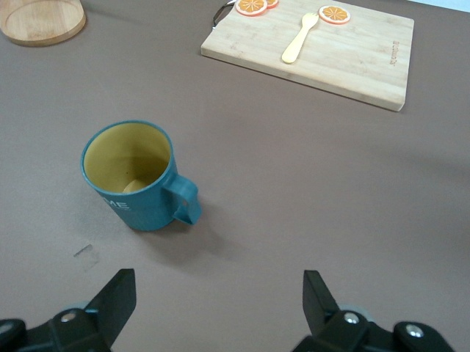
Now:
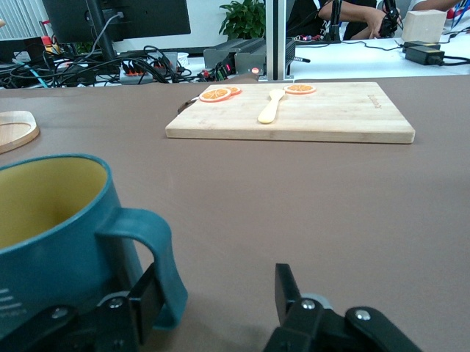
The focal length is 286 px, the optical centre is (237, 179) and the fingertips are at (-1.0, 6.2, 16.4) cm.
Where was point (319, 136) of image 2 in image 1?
[327, 87]
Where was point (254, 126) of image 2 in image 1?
[276, 64]
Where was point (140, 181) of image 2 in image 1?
[178, 103]
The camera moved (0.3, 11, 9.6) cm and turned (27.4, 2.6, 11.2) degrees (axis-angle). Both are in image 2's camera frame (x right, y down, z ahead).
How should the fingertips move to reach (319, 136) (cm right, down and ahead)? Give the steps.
Same point in image 1: (327, 87)
Lens distortion: small
Without the rotation = (327, 87) rotated by (-27.4, -2.6, -11.2) degrees = (304, 213)
Shift in y = 213 - 136 = 77 px
Pixels from centre = 213 - 179 = 34 px
Depth = (focal length × move down - pixels from centre × move ahead) / shift = (286 × 11 - 34 × 9.6) / 77 = (3146 - 326.4) / 77 = 2819.6 / 77 = 36.6 cm
Right of the camera = (x - centre x) × depth / focal length = (319 - 237) × 36.6 / 286 = 10.5 cm
Down from the camera = (y - centre y) × depth / focal length = (136 - 179) × 36.6 / 286 = -5.5 cm
Offset = (right, down, depth) - fingertips = (10.5, -5.5, 36.6) - (-1.0, 6.2, 16.4) = (11.5, -11.7, 20.2) cm
Would closing now pinch that exact spot? no
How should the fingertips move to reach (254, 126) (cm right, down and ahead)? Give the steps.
Same point in image 1: (276, 64)
Lens distortion: small
Without the rotation = (276, 64) rotated by (-27.4, -2.6, -11.2) degrees = (252, 202)
Shift in y = 202 - 126 = 76 px
Pixels from centre = 202 - 179 = 23 px
Depth = (focal length × move down - pixels from centre × move ahead) / shift = (286 × 11 - 23 × 9.6) / 76 = (3146 - 220.8) / 76 = 2925.2 / 76 = 38.5 cm
Right of the camera = (x - centre x) × depth / focal length = (254 - 237) × 38.5 / 286 = 2.3 cm
Down from the camera = (y - centre y) × depth / focal length = (126 - 179) × 38.5 / 286 = -7.1 cm
Offset = (right, down, depth) - fingertips = (2.3, -7.1, 38.5) - (-1.0, 6.2, 16.4) = (3.3, -13.3, 22.1) cm
Would closing now pinch that exact spot? no
